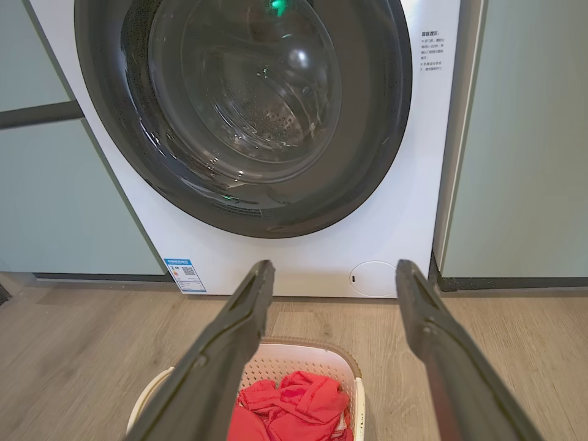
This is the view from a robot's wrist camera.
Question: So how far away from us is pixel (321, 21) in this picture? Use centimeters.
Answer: Maybe 38.7 cm.

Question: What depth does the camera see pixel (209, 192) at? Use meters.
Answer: 0.578 m.

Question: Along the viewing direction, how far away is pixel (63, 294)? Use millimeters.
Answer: Roughly 960 mm.

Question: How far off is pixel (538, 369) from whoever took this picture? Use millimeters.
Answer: It's about 509 mm away.

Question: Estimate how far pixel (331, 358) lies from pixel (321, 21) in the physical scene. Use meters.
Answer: Roughly 0.481 m in a straight line.

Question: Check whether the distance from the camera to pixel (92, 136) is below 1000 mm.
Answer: Yes.

